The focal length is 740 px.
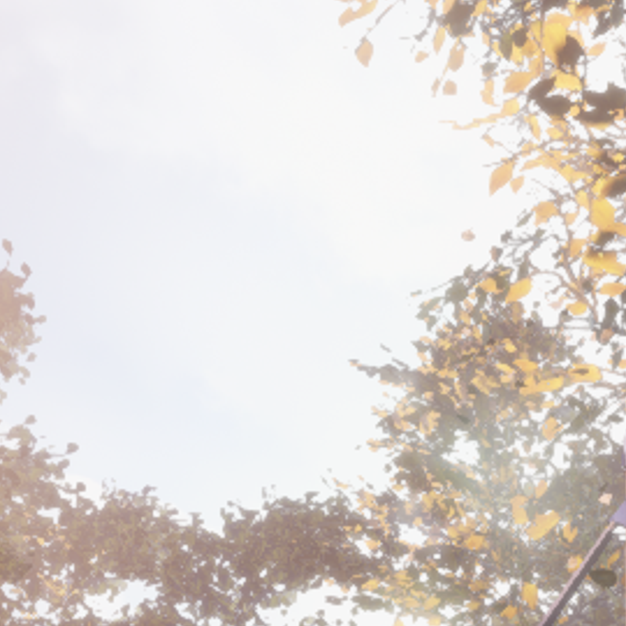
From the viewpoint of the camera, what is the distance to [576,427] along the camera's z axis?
2159cm

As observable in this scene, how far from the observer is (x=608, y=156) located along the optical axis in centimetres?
2152

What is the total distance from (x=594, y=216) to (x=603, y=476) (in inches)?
956

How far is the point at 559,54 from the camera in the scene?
20.7 m

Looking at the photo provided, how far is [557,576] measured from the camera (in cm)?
3424

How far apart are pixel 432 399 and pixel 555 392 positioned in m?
8.14

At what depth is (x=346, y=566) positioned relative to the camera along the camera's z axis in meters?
38.7

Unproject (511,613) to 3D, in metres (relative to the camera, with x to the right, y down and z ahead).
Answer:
(5.71, 8.65, 19.56)

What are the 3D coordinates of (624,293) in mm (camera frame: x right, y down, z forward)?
(7891, -399, 18165)

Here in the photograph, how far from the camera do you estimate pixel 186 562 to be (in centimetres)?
4089

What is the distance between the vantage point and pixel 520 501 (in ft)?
66.8

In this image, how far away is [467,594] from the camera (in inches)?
1491

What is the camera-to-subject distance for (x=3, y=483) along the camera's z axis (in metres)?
41.3

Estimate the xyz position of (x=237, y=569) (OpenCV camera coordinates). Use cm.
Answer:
(-424, 1508, 4187)
